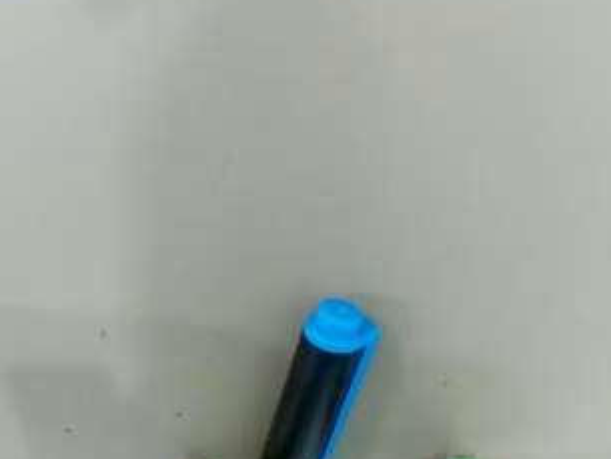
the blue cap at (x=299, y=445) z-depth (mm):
129
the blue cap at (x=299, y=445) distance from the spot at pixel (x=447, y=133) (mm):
62
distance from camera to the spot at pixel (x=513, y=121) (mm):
110
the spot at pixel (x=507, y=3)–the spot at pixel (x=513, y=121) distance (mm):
19
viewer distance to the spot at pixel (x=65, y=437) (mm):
144
